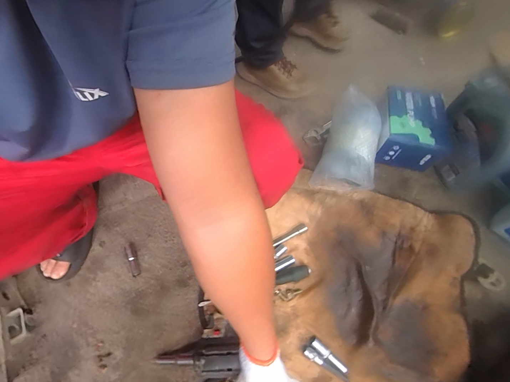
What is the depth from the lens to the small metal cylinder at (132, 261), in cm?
57.5
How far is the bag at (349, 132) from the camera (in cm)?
65.6
